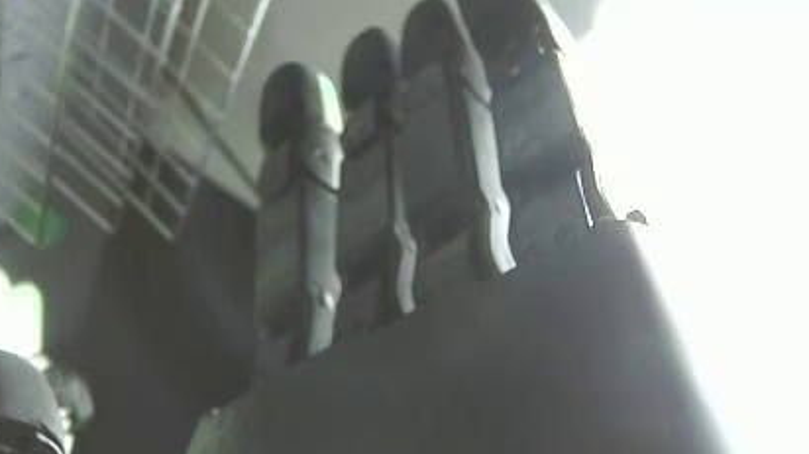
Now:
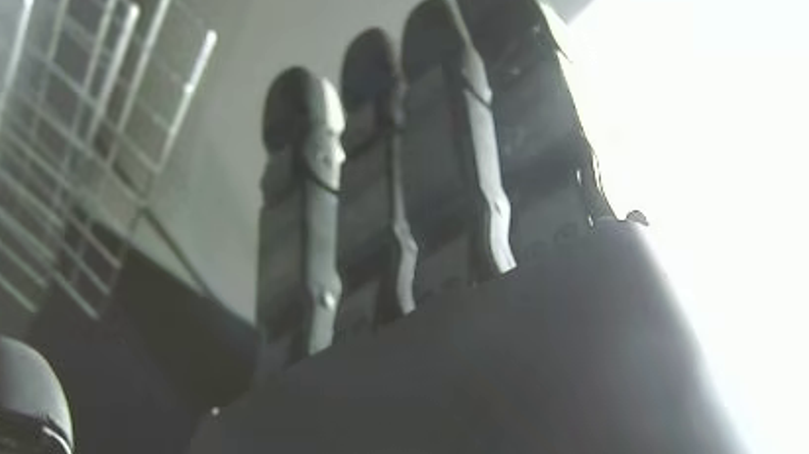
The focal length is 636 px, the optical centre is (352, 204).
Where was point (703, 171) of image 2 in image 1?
out of view
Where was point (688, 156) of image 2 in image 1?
out of view
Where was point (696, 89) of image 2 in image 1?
out of view
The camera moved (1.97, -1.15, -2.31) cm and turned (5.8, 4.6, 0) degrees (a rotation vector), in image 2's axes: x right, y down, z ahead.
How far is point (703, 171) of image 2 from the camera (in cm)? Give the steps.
In image 1: out of view, so can't triangulate
Estimated depth ≈ 38.5 cm
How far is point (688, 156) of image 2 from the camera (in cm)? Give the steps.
In image 1: out of view, so can't triangulate
Estimated depth ≈ 38.4 cm
